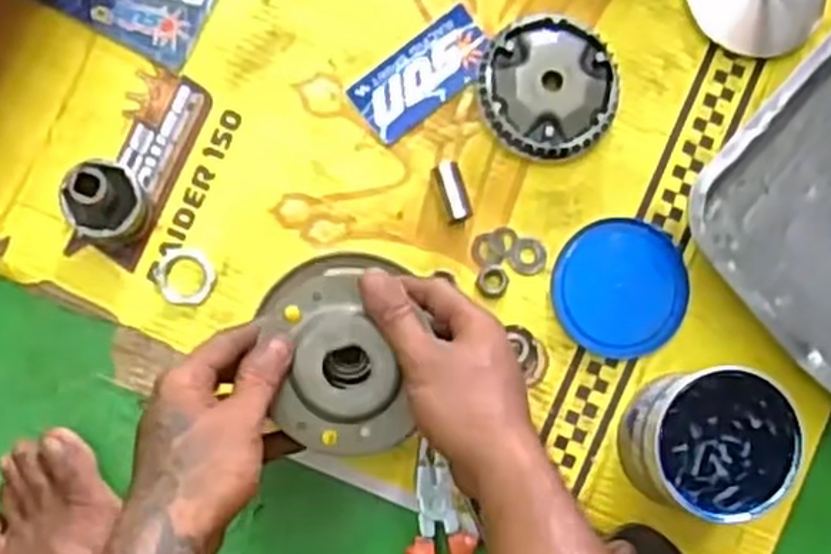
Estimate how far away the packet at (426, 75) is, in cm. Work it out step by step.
Opposite edges: (363, 121), (483, 30)
True span: about 10.8 cm
Span in pixels = sqrt((483 - 363)^2 + (121 - 30)^2) = 151 px
Focal length: about 930 px
Distance = focal length * true span / span in pixels = 930 * 10.8 / 151 = 66.5 cm
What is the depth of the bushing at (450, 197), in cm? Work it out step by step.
Opposite edges: (441, 159), (463, 224)
True span: about 4.9 cm
Span in pixels = sqrt((463 - 441)^2 + (224 - 159)^2) = 69 px
Distance = focal length * true span / span in pixels = 930 * 4.9 / 69 = 66.0 cm
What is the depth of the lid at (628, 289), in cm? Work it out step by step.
Opposite edges: (619, 218), (619, 360)
True span: about 10.7 cm
Span in pixels = 360 - 218 = 142 px
Distance = focal length * true span / span in pixels = 930 * 10.7 / 142 = 70.1 cm
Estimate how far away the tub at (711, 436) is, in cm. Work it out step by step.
Opposite edges: (618, 445), (805, 445)
True span: about 13.0 cm
Span in pixels = 805 - 618 = 187 px
Distance = focal length * true span / span in pixels = 930 * 13.0 / 187 = 64.7 cm
